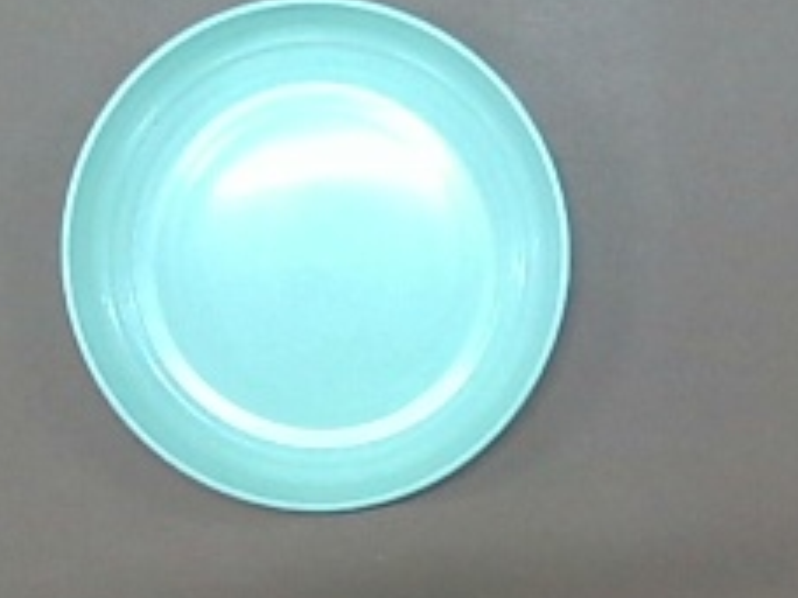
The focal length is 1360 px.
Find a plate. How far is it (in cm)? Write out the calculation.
Pixel: (313, 222)
Opposite edges: (64, 253), (568, 253)
Span in the image = 568 - 64 = 504 px
Real span ≈ 19.5 cm
Distance = focal length * real span / span in the image = 1360 * 19.5 / 504 = 52.6 cm
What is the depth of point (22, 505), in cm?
56.4
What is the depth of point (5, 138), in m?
0.542
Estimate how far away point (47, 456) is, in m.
0.561
